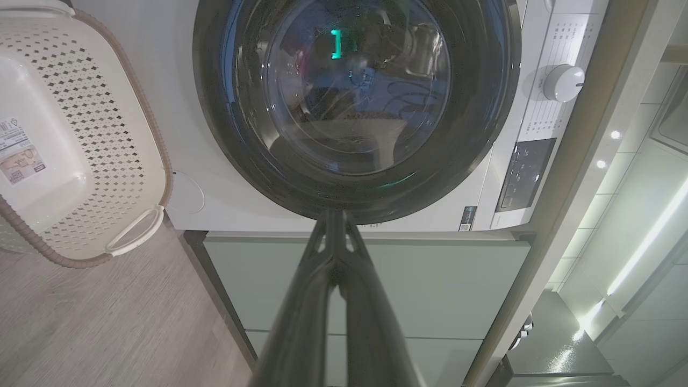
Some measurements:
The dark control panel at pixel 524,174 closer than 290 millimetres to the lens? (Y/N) N.
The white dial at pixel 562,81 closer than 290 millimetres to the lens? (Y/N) N.
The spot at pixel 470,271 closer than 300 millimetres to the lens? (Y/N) N.
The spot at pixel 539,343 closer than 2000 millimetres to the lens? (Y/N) Y.
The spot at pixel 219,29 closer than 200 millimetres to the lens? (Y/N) N.
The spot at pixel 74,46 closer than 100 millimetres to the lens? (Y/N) N.
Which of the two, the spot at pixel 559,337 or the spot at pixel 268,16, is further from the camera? spot at pixel 559,337
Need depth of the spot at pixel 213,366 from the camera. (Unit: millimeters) 837
